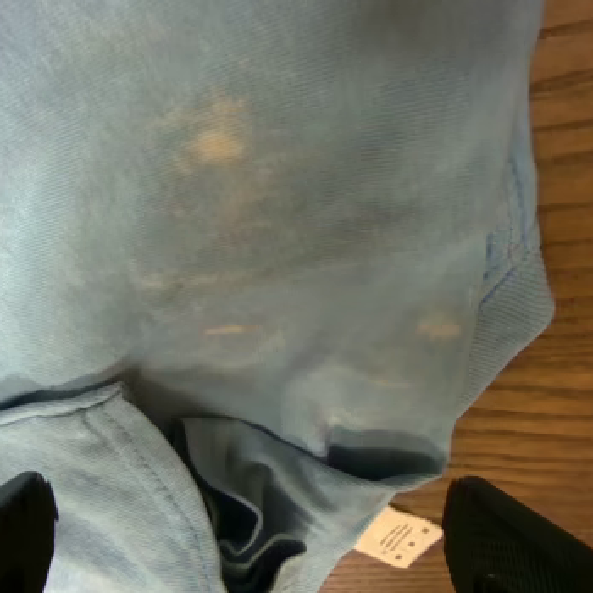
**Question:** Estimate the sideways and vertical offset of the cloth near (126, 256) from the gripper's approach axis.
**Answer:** It's 3.2 cm to the left and 2.2 cm up in the gripper's frame.

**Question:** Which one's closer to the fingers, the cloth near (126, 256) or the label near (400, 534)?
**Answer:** The cloth is nearer.

